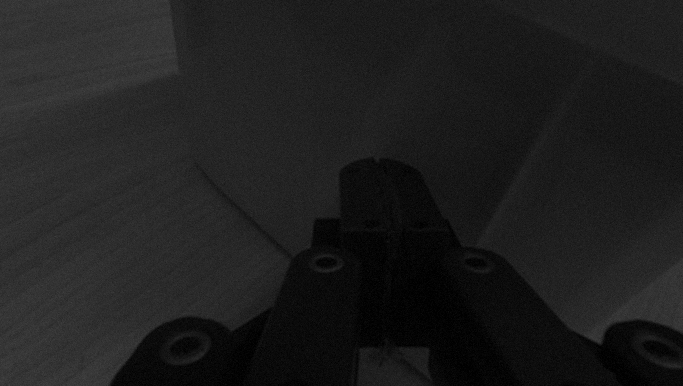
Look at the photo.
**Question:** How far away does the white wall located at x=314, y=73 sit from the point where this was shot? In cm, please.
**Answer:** about 10.3 cm

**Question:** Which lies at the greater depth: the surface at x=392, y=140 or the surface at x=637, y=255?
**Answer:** the surface at x=392, y=140

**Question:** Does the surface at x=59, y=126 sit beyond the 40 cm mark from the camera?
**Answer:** no

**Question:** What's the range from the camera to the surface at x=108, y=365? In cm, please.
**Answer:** about 12.8 cm

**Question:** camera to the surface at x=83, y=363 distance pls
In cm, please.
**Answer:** about 12.7 cm

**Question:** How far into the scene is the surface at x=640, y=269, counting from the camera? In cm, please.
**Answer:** about 7.6 cm

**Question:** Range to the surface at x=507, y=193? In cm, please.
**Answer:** about 8.4 cm

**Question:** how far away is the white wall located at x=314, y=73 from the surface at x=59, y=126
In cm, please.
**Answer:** about 15.9 cm

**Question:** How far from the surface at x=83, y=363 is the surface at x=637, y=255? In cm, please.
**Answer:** about 14.5 cm

